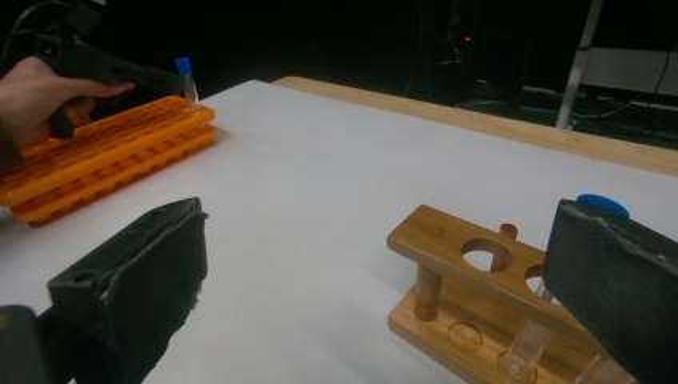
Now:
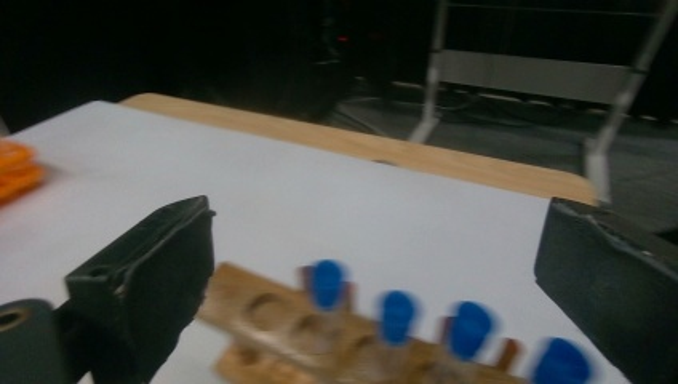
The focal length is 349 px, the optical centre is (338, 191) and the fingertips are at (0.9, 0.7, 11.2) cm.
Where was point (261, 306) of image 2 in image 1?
[467, 252]
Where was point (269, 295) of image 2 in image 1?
[483, 240]
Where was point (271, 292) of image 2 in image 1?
[484, 237]
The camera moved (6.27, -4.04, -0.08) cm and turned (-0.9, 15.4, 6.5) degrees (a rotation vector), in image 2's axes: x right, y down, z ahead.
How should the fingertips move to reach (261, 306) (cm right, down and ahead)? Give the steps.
Same point in image 1: (467, 252)
Lens distortion: small
Corrected for the turn = (467, 252) rotated by (0.9, -15.4, -6.5) degrees = (373, 234)
Parallax in x = 373 - 261 = 112 px
Pixels from centre = 373 - 338 = 35 px
Depth = (focal length * move right - pixels from centre * move ahead) / parallax = (349 * 6.27 - 35 * (-0.08)) / 112 = (2188.23 - (-2.8)) / 112 = 2191.03 / 112 = 19.6 cm
Right of the camera = (x - centre x) * depth / focal length = (261 - 338) * 19.6 / 349 = -4.3 cm
Down from the camera = (y - centre y) * depth / focal length = (306 - 191) * 19.6 / 349 = 6.5 cm
From the fingertips = (right, down, depth) - fingertips = (-4.3, 6.5, 19.6) - (0.9, 0.7, 11.2) = (-5.2, 5.8, 8.4) cm
Between the fingers? no
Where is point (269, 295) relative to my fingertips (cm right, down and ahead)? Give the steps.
Same point in image 1: (483, 240)
Lens distortion: small
Corrected for the turn = (483, 240) rotated by (0.9, -15.4, -6.5) degrees = (386, 221)
Parallax in x = 386 - 269 = 117 px
Pixels from centre = 386 - 338 = 48 px
Depth = (focal length * move right - pixels from centre * move ahead) / parallax = (349 * 6.27 - 48 * (-0.08)) / 117 = (2188.23 - (-3.84)) / 117 = 2192.07 / 117 = 18.7 cm
Right of the camera = (x - centre x) * depth / focal length = (269 - 338) * 18.7 / 349 = -3.7 cm
Down from the camera = (y - centre y) * depth / focal length = (295 - 191) * 18.7 / 349 = 5.6 cm
From the fingertips = (right, down, depth) - fingertips = (-3.7, 5.6, 18.7) - (0.9, 0.7, 11.2) = (-4.6, 4.9, 7.5) cm
Between the fingers? no
